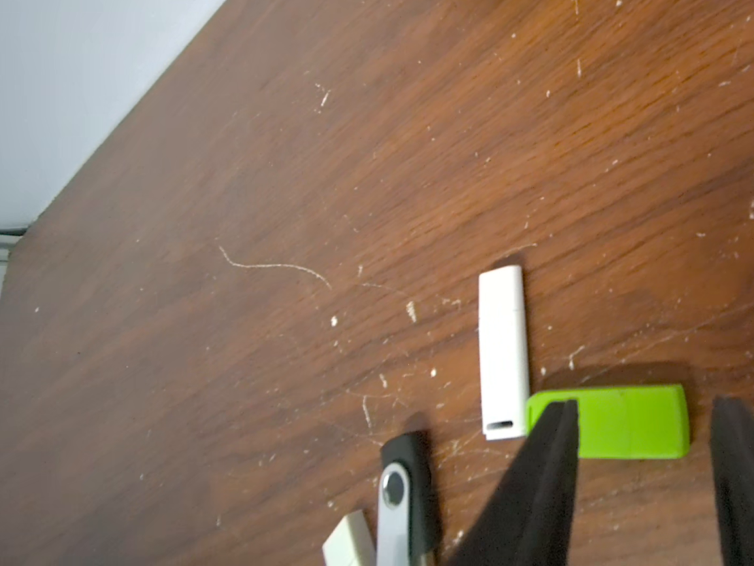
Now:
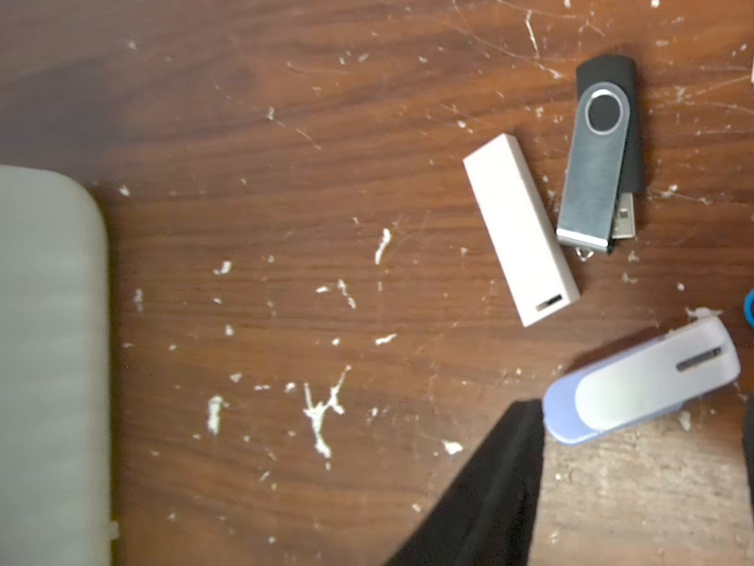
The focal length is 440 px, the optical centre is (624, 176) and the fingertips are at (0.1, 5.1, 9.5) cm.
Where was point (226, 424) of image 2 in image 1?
out of view
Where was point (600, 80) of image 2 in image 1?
[390, 462]
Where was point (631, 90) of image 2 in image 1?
[414, 460]
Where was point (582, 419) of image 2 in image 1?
out of view
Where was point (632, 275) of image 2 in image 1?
out of view
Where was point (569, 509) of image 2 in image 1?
out of view
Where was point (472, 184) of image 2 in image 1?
[326, 565]
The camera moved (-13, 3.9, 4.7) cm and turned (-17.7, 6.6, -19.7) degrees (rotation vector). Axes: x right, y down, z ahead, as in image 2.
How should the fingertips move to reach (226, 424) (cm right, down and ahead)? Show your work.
Match in image 1: out of view, so can't triangulate
Estimated depth ≈ 18.6 cm
Right of the camera ≈ -17.0 cm
Down from the camera ≈ 9.8 cm
Offset = (right, down, depth) - fingertips = (-17.0, 9.8, 18.6) - (0.1, 5.1, 9.5) = (-17.1, 4.7, 9.1) cm
Between the fingers? no
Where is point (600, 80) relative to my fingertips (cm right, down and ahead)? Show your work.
Match in image 1: (390, 462)
Lens distortion: small
Without the rotation = (390, 462) rotated by (17.7, -6.6, 19.7) degrees = (293, 218)
Parallax in x = 293 - 600 = -307 px
Pixels from centre = 293 - 624 = -331 px
Depth = (focal length * move right - pixels from centre * move ahead) / parallax = (440 * (-13) - (-331) * 4.7) / (-307) = (-5720 - (-1555.7)) / (-307) = -4164.3 / (-307) = 13.6 cm
Right of the camera ≈ -0.8 cm
Down from the camera ≈ -2.8 cm
Offset = (right, down, depth) - fingertips = (-0.8, -2.8, 13.6) - (0.1, 5.1, 9.5) = (-0.9, -7.9, 4.1) cm
Between the fingers? no
